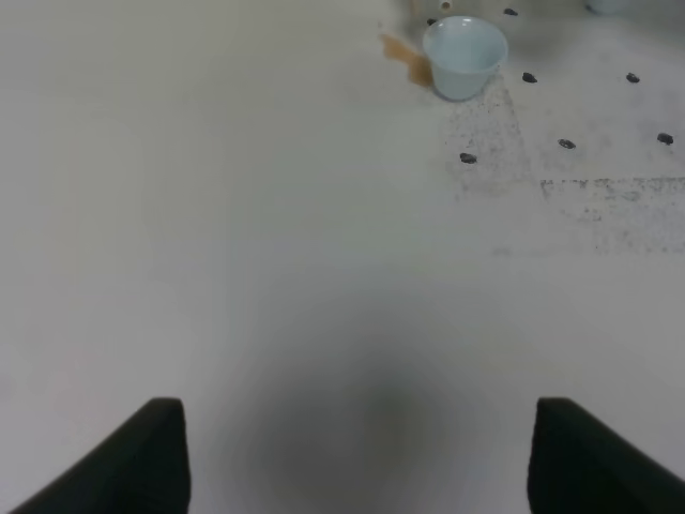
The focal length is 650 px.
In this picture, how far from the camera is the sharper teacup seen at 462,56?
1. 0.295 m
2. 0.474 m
2
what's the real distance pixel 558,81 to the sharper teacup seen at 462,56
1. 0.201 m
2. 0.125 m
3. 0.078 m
3
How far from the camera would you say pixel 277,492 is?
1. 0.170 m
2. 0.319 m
2
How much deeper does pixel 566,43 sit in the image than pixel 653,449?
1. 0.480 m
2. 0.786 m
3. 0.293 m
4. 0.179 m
4
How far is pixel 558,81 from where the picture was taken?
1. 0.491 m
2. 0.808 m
1
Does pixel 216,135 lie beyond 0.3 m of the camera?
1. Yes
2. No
1
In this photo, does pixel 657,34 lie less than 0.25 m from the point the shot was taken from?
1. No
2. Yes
1
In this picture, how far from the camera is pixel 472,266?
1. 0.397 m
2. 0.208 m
1
